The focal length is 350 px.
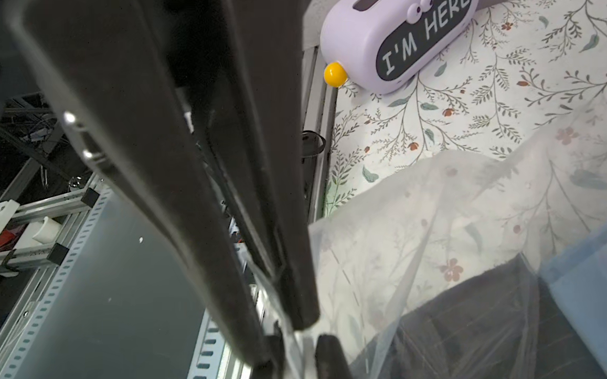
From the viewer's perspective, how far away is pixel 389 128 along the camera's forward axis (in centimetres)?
44.2

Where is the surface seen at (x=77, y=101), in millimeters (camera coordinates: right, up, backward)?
(-40, 15, -60)

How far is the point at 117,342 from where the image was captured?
470 mm

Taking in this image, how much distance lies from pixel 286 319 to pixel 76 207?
776 millimetres

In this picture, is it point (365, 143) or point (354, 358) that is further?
point (365, 143)

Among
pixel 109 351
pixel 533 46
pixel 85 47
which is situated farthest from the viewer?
pixel 109 351

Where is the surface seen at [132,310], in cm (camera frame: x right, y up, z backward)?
(-23.1, -15.0, -48.8)

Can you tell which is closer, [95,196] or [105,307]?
[105,307]

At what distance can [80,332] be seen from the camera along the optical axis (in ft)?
1.69

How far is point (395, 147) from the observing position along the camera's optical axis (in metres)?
0.42

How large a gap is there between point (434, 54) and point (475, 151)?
0.16 metres

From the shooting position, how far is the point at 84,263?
60.7cm

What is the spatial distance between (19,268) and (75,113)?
2.738ft

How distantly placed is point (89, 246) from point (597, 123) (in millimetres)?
734

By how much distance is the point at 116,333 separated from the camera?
48.1 cm

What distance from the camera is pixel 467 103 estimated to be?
40.6 cm

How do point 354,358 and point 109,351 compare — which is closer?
point 354,358

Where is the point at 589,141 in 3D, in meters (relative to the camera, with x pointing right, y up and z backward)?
(0.260, 0.042, -0.320)

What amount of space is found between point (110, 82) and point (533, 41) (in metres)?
0.49

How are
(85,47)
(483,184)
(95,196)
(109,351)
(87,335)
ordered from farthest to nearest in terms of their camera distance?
1. (95,196)
2. (87,335)
3. (109,351)
4. (483,184)
5. (85,47)

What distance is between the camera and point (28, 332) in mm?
579

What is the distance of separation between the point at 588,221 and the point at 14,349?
30.34 inches

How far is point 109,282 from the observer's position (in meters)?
0.55
